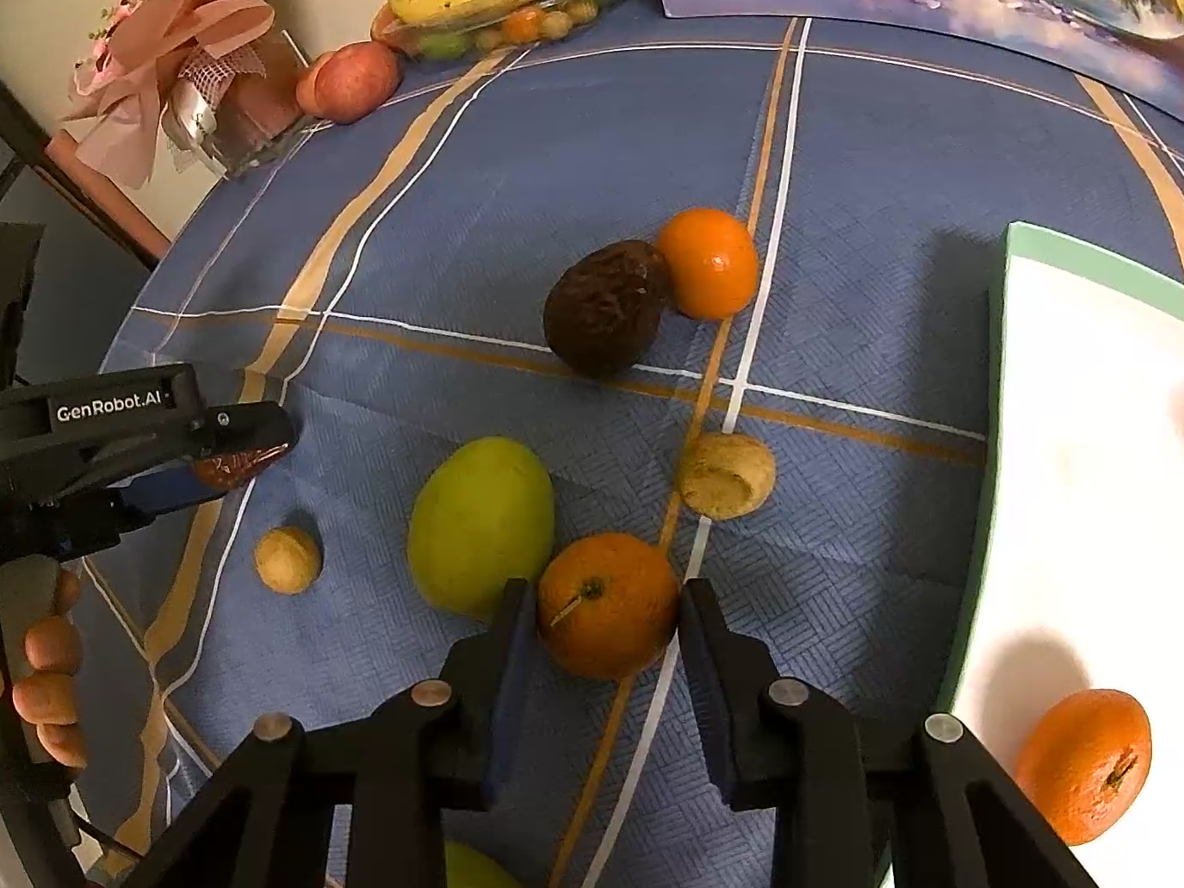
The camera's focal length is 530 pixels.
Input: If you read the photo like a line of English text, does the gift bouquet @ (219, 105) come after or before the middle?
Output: Before.
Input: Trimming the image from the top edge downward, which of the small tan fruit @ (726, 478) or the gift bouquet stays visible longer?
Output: The small tan fruit.
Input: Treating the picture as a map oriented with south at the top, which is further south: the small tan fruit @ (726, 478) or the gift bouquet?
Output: The gift bouquet.
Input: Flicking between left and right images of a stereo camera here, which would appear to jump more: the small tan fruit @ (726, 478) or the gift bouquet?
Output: The small tan fruit.
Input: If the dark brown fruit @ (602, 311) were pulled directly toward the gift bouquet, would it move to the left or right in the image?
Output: Left.
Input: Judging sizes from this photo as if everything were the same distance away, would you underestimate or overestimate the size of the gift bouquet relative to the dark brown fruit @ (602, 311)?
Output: Underestimate.
